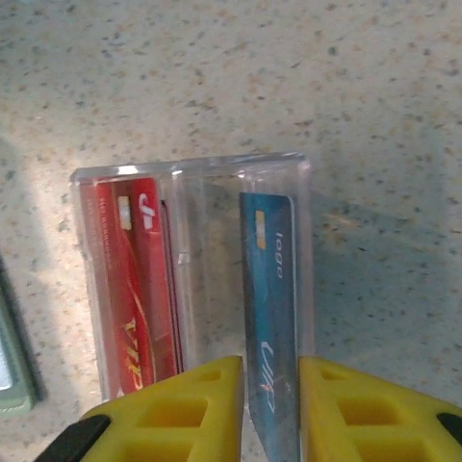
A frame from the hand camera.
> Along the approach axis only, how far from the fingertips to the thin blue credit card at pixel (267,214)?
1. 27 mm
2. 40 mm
1. 27 mm
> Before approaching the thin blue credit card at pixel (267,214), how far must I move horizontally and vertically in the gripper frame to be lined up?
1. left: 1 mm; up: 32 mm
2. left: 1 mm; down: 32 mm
1. left: 1 mm; up: 32 mm
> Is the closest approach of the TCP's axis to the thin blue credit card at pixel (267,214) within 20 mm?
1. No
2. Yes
1. No
